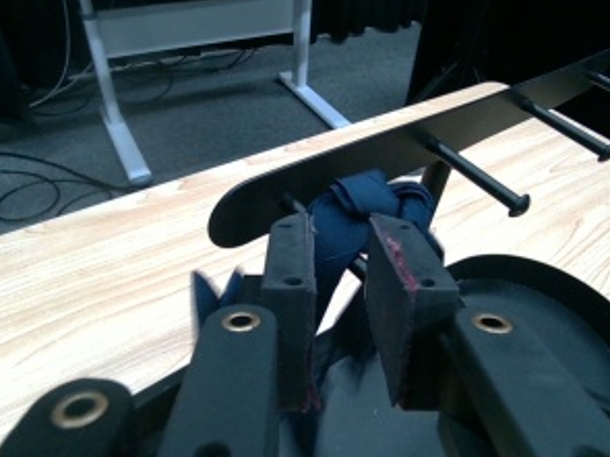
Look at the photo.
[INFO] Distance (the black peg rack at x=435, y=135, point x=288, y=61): 2.0 meters
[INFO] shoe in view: no
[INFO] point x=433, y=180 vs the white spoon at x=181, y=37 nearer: can't see any white spoon
